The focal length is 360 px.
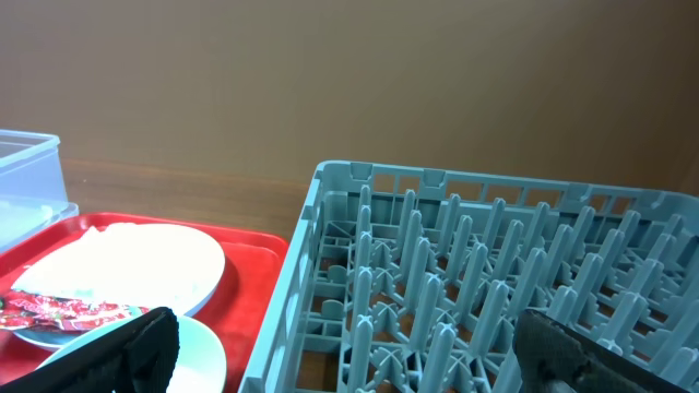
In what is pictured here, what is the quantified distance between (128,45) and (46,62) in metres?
0.15

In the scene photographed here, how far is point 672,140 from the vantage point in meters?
0.55

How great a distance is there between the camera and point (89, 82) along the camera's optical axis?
57.7 cm

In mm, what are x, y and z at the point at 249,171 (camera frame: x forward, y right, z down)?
(623, -170, -41)

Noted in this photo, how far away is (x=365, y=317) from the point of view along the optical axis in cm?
22.6

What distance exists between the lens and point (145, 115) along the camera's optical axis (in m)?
0.59

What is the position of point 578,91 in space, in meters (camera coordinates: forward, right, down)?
(0.533, 0.352, -0.158)

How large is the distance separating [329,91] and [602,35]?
0.40 m

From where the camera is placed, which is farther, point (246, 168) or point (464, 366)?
point (246, 168)

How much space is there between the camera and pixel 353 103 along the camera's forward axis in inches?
22.21

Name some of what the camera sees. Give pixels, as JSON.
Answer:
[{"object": "rack wall", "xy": [317, 240]}]

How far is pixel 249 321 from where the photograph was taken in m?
0.33

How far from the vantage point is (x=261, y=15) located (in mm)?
522

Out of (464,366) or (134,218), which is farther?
(134,218)

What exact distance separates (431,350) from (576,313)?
0.19m

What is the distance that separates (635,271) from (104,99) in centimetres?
81.0

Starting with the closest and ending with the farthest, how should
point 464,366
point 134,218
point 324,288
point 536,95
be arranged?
point 464,366 → point 324,288 → point 134,218 → point 536,95

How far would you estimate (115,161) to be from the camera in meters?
0.63
